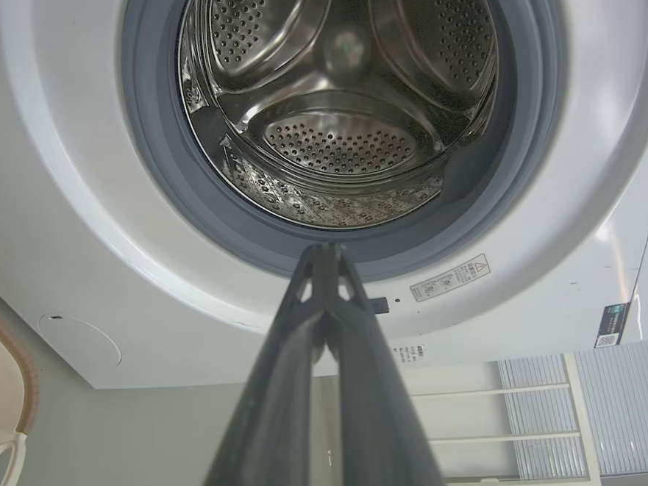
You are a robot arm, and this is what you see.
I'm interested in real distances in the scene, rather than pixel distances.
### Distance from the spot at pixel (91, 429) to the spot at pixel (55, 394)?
8.9 cm

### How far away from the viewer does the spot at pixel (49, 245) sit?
37.5 cm

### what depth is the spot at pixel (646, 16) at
21.8 cm

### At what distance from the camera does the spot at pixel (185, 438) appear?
76.0 cm

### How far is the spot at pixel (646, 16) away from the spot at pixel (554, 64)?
6.2 cm

